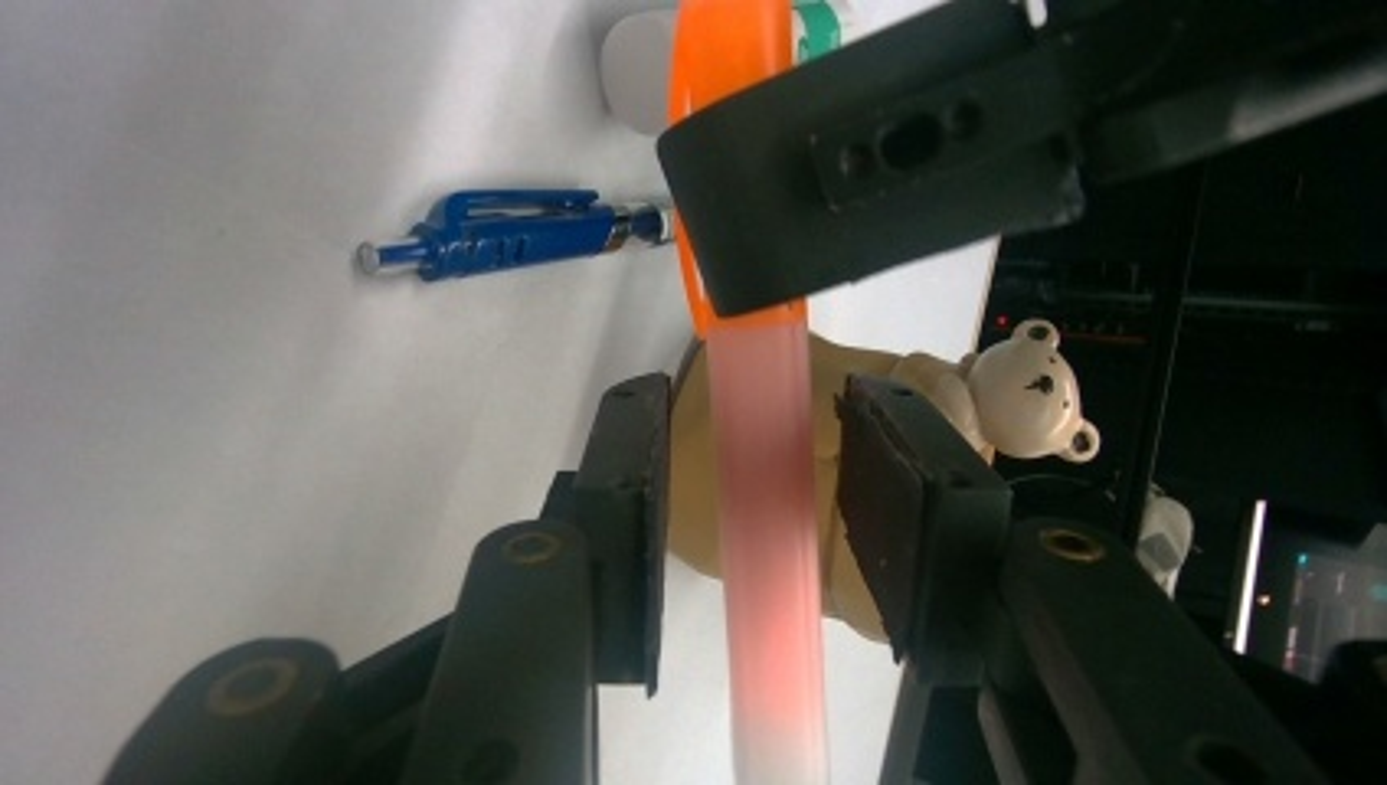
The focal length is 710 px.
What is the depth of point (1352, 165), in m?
1.514
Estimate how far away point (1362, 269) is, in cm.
151.5
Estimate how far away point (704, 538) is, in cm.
18.6
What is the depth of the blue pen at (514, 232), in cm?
14.2
